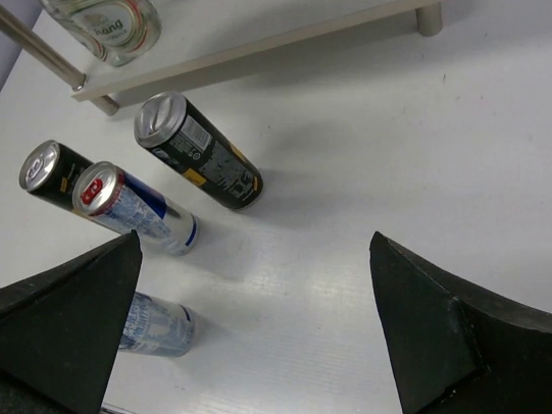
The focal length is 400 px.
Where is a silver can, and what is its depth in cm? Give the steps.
Pixel: (160, 327)
Edges: (153, 354), (167, 302)
Apparent size = sqrt((167 - 153)**2 + (354 - 302)**2) = 54 px
Actual size ~ 4.8 cm
Distance from the camera = focal length * actual size / apparent size = 400 * 4.8 / 54 = 35.6 cm
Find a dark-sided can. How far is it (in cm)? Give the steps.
Pixel: (51, 169)
Edges: (42, 199), (66, 147)
Apparent size = sqrt((66 - 42)**2 + (199 - 147)**2) = 57 px
Actual size ~ 5.4 cm
Distance from the camera = focal length * actual size / apparent size = 400 * 5.4 / 57 = 37.9 cm
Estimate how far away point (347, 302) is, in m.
0.354
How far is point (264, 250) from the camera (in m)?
0.409
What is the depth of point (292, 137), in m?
0.452
